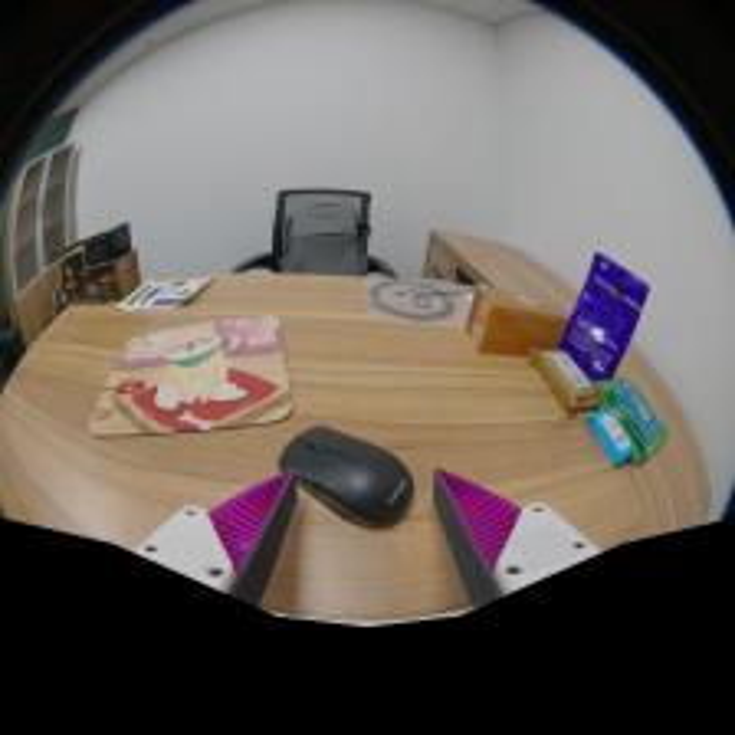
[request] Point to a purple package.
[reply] (602, 319)
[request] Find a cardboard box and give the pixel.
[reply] (510, 296)
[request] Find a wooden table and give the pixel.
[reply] (428, 388)
